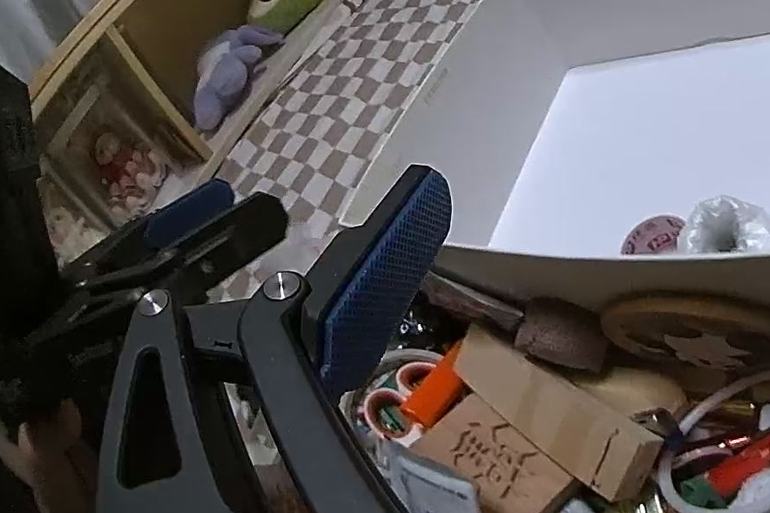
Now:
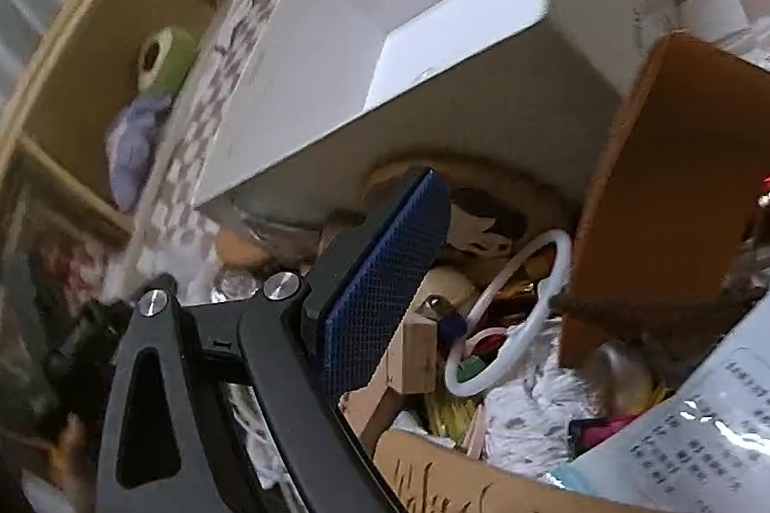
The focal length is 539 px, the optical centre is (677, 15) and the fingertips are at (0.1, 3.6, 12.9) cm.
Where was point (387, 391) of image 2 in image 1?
[573, 483]
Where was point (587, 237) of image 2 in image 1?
out of view
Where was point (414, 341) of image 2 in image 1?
[641, 457]
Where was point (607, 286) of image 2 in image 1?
out of view
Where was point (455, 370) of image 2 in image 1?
[673, 485]
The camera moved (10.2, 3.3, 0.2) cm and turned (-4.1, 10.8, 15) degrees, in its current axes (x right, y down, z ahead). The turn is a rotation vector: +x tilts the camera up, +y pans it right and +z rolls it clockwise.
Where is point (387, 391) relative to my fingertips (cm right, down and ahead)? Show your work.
Same point in image 1: (573, 483)
Lens distortion: too large to triangulate
Depth by eye ≈ 16.5 cm
Right of the camera ≈ -12.6 cm
Down from the camera ≈ 16.3 cm
From the fingertips = (right, down, depth) − fingertips = (-12.6, 16.3, 16.5) − (0.1, 3.6, 12.9) = (-12.7, 12.7, 3.6) cm
If I closed now, would that point be between the fingertips? no
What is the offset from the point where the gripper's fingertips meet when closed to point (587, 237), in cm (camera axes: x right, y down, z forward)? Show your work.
Same point in image 1: out of view, so can't triangulate
Depth by eye ≈ 14.2 cm
Right of the camera ≈ -2.6 cm
Down from the camera ≈ 6.3 cm
From the fingertips = (right, down, depth) − fingertips = (-2.6, 6.3, 14.2) − (0.1, 3.6, 12.9) = (-2.7, 2.7, 1.3) cm
If I closed now, would that point be between the fingertips? no
